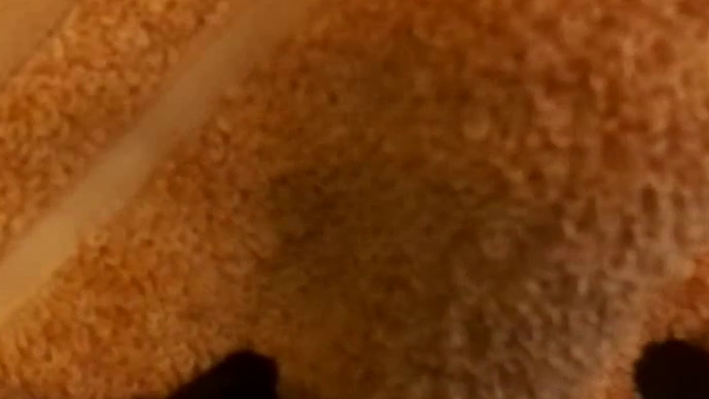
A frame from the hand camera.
> Could you estimate how far the towel at column 551, row 49 is from the camera?
113 mm.
> what is distance between the spot at pixel column 284, row 65 and the towel at column 551, row 49
42 mm.
> In this photo, does the spot at pixel column 421, row 171 lie less than 290 mm from the point the shot was taken from?
Yes.
> What's the distance from my viewpoint to the spot at pixel column 456, row 246?
121 mm.
> So how far away from us is the spot at pixel column 284, row 65 in this picture?
126 mm.
> What's the depth to the spot at pixel column 48, row 129?
122 mm.
